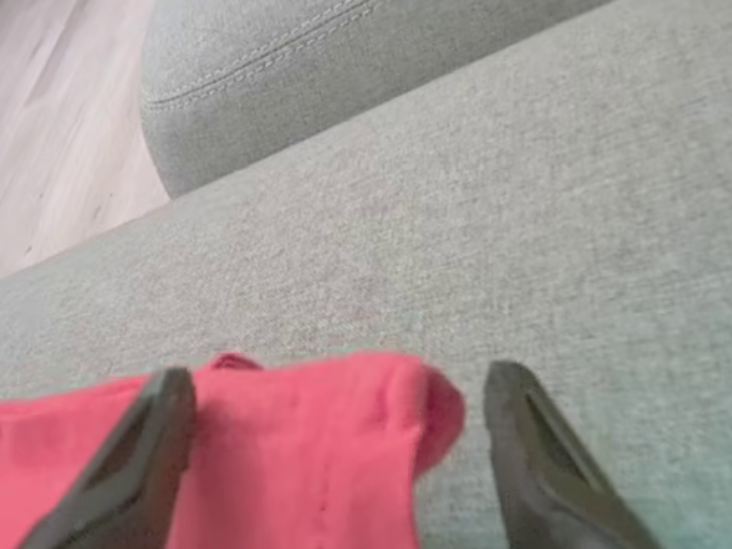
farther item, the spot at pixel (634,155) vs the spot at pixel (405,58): spot at pixel (405,58)
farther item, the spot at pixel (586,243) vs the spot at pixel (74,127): spot at pixel (74,127)
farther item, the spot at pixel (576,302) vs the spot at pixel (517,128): spot at pixel (517,128)
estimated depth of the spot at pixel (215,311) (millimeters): 194
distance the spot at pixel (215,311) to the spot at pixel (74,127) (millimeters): 1350
